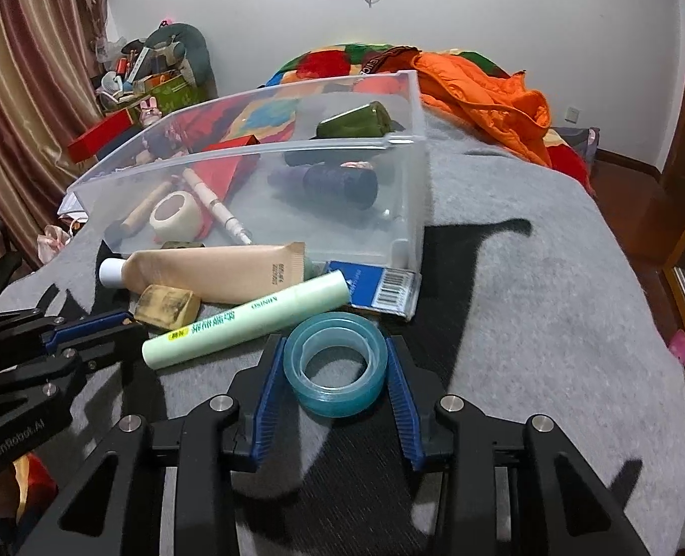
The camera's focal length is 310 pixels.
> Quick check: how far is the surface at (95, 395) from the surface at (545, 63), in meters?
They're about 2.006 m apart.
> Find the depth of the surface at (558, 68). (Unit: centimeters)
It's roughly 109.4 cm from the lens.
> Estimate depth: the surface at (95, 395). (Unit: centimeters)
I'd estimate 12.1 cm.
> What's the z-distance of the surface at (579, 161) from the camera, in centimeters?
It's 49.8 cm away.
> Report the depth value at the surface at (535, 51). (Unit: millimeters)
I'd estimate 1071 mm.
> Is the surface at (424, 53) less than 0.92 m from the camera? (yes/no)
yes
